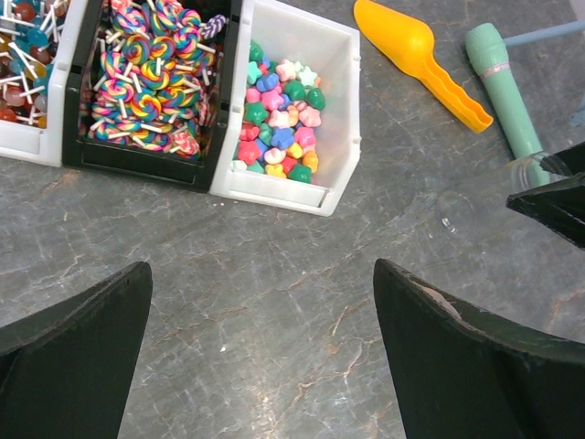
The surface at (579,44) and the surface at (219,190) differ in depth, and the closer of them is the surface at (219,190).
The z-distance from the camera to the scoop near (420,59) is 498 millimetres.
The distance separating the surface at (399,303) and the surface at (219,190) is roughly 245 millimetres.
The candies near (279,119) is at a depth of 388 millimetres.
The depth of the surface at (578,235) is 345 millimetres.
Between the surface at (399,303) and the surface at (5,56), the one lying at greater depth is the surface at (5,56).
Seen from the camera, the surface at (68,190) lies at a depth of 322 millimetres.
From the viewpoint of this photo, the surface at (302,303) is 381 millimetres away.
